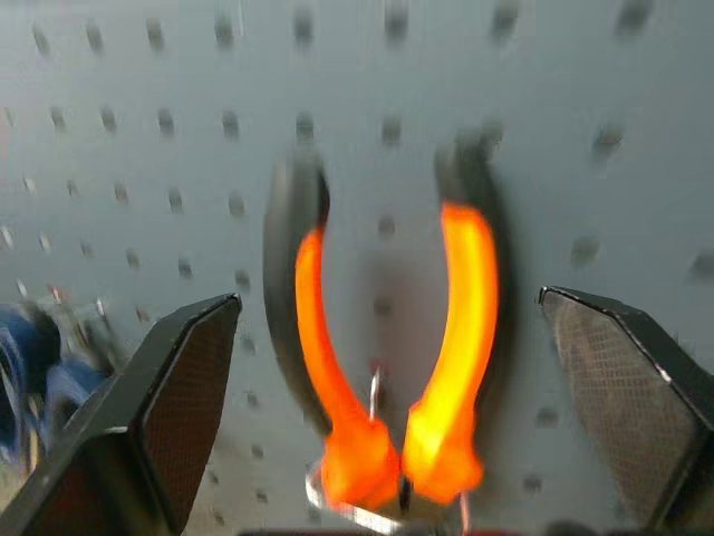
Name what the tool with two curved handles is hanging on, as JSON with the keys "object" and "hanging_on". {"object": "tool with two curved handles", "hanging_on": "pegboard"}
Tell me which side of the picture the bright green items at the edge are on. The items at the edge are blue, not bright green, and they are on the left side.
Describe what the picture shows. A hand tool with orange and black handles hangs on a grey perforated board between two gripper fingers, with some blurry blue items at the left edge.
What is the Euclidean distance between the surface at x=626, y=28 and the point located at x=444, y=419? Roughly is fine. Just about 10 cm.
